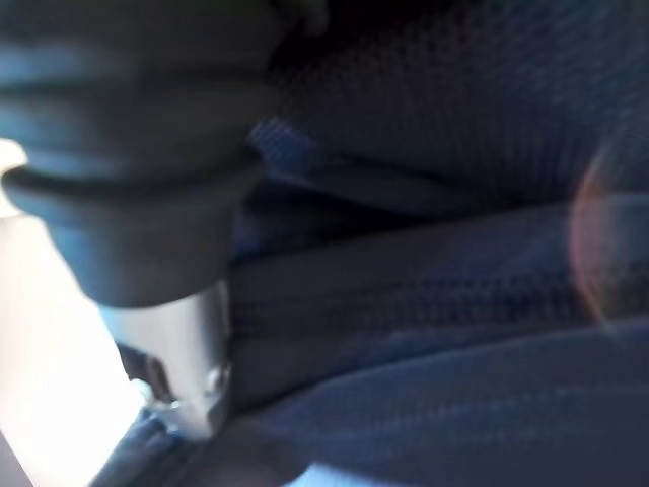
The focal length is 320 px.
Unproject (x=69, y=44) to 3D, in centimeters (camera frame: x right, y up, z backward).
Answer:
(-3.8, 3.4, -5.0)

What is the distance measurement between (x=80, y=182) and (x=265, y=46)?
0.158ft

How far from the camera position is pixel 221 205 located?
78mm

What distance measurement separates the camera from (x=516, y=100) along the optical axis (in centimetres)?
9.0

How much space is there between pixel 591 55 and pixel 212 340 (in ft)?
0.41

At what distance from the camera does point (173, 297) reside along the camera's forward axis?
0.277ft

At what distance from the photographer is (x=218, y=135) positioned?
0.232 ft

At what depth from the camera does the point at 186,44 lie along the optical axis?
0.06m

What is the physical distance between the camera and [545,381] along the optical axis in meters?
0.09

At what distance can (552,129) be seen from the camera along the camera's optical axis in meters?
0.10

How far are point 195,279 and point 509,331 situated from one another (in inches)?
3.59

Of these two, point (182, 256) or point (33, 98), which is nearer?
point (33, 98)

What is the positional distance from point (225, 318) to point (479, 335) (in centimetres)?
8.5

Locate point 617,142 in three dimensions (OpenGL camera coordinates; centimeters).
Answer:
(9.2, 3.5, -9.4)

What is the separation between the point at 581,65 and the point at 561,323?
0.07 m

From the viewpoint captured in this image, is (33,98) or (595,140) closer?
(33,98)

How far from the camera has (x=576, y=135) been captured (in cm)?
9.5

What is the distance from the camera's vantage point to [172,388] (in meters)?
0.10

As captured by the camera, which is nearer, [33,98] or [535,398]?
[33,98]

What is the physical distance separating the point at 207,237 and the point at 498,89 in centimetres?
8.9

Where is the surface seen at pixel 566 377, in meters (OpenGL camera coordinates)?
(0.071, -0.033, -0.088)
